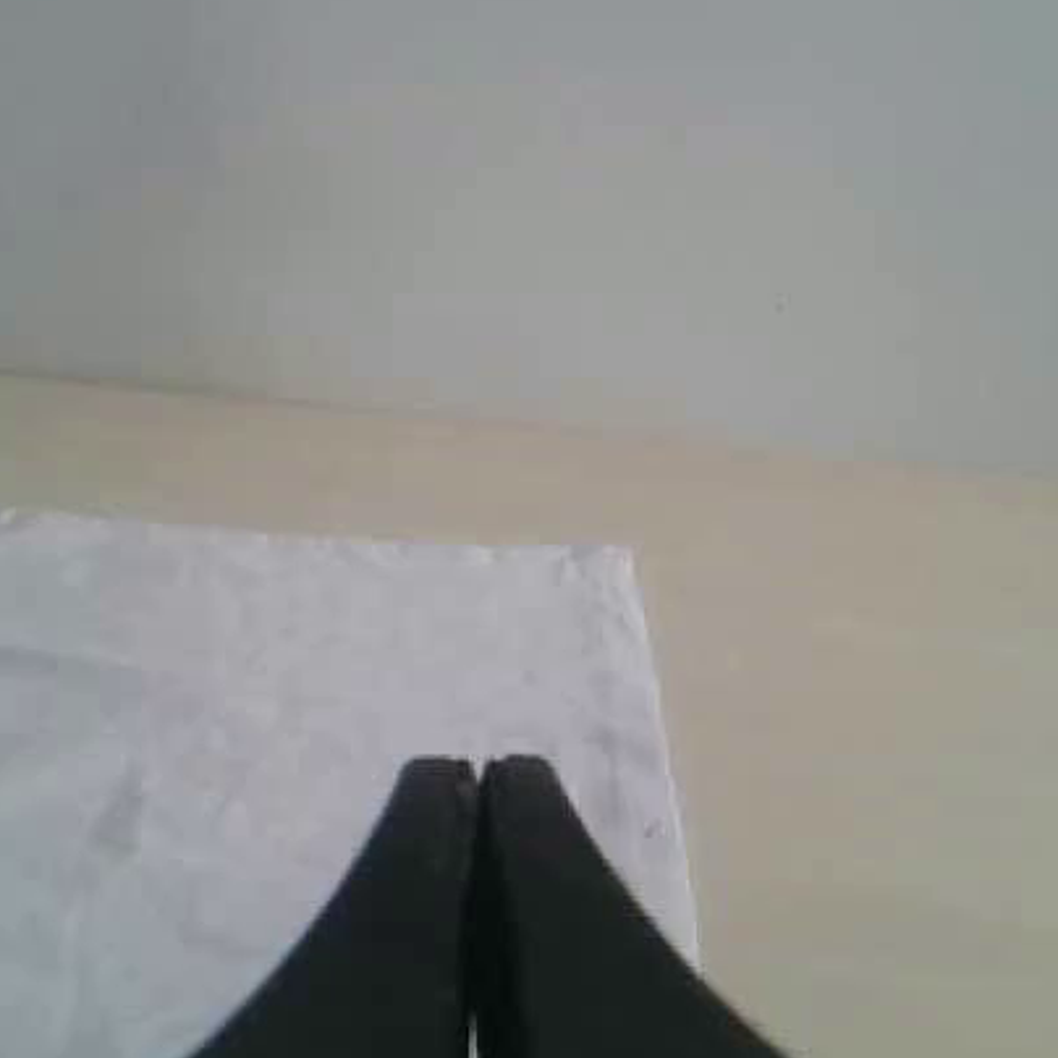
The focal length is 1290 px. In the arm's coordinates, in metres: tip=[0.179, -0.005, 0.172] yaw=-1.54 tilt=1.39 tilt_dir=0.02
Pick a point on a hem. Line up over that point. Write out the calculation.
Hem: pixel (624, 650)
Spot straight below the gripper: below the picture
Offset right in the picture ≈ 0.068 m
Offset up in the picture ≈ 0.292 m
Picture right, in the arm's axes = (cos(yaw), sin(yaw)) = (cos(-1.54), sin(-1.54)) = (0.031, -1.000)
Picture up, in the arm's axes = (-sin(yaw), cos(yaw)) = (1.000, 0.031)
Move = offset right × picture right + offset up × picture up = 0.068 × (0.031, -1.000) + 0.292 × (1.000, 0.031) = (0.294, -0.059) m
New position = tip + move = (0.179, -0.005) + (0.294, -0.059) = (0.473, -0.064) m
Distance to move = √(0.294² + (-0.059)²) = 0.300 m
Lined up to begin with (within 0.02 m)? 0.300 ≥ 0.02, so no
